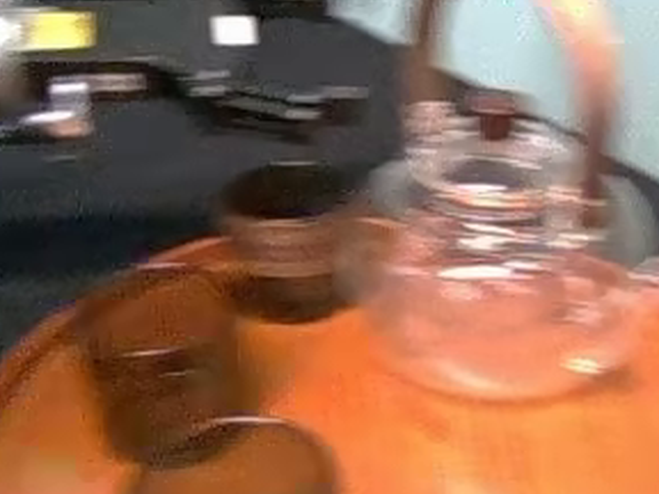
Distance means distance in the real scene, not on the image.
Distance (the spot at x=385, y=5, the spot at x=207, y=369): 0.601 meters
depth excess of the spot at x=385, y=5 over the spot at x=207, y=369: 0.522 meters
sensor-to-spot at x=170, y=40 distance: 0.442 meters
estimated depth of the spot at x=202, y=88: 0.424 meters
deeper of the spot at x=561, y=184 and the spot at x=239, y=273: the spot at x=239, y=273
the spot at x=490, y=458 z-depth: 0.364 meters
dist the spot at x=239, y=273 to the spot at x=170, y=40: 0.114 meters
